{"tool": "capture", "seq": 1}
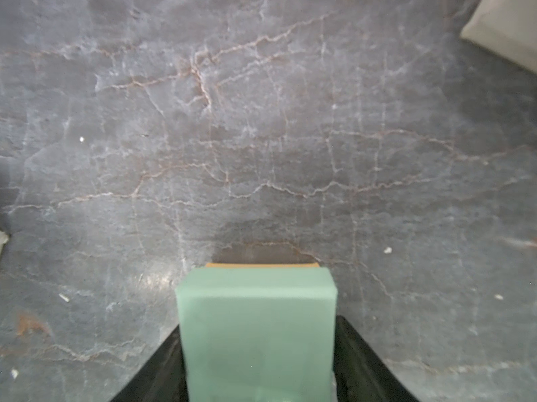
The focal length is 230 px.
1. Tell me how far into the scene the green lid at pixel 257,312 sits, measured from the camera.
Roughly 69 mm.
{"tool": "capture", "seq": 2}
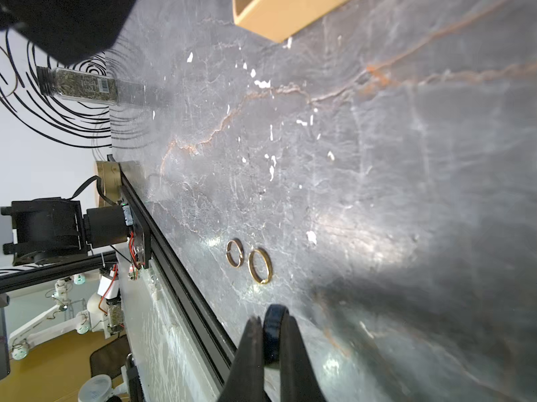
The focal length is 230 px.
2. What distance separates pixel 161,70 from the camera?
Roughly 235 mm.
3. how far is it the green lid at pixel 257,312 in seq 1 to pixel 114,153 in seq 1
Roughly 86 mm.
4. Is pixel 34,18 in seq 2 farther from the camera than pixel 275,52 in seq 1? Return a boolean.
False
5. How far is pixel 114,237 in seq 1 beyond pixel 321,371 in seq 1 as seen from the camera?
Roughly 31 mm.
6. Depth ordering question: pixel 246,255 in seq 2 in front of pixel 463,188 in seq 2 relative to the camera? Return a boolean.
False
